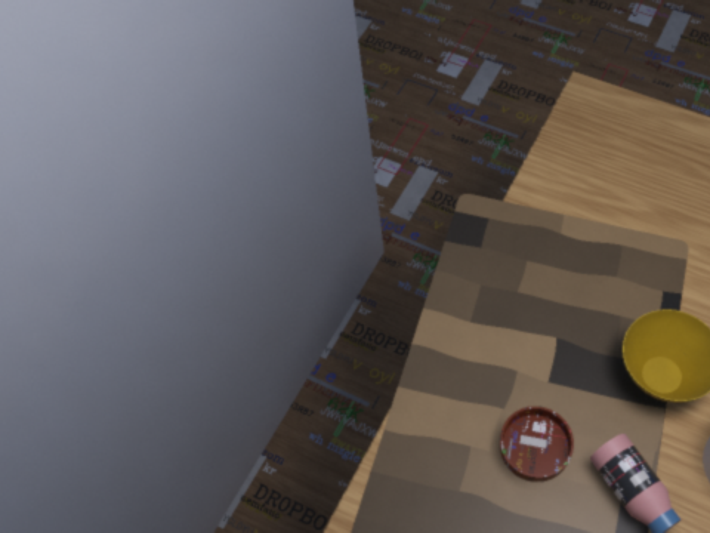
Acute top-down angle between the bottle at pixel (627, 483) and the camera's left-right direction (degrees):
62 degrees
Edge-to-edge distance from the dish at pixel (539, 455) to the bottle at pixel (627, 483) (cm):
1.8 cm
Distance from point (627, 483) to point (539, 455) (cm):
9.7 cm
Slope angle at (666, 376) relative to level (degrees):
0 degrees
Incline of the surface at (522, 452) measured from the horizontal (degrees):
0 degrees
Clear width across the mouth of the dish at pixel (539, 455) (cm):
7.0 cm
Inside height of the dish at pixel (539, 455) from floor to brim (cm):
1.8 cm
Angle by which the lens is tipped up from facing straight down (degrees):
32 degrees
